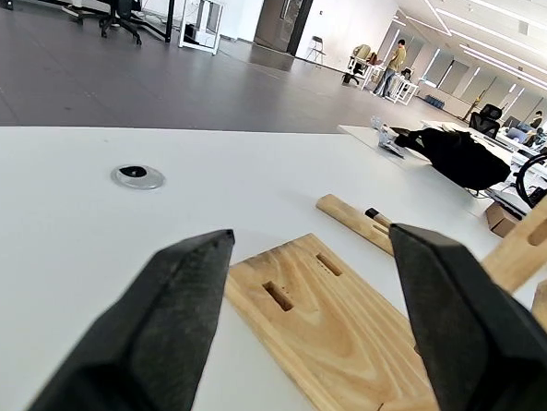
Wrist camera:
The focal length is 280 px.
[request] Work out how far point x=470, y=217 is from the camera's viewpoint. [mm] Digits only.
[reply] 762
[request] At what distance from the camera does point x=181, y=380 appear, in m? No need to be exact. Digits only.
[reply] 0.06
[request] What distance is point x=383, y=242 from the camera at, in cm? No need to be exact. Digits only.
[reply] 45
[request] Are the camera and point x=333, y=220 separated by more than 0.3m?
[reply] yes
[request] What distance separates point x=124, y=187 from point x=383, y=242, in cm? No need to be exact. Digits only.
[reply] 39
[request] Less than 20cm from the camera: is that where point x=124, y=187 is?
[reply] no
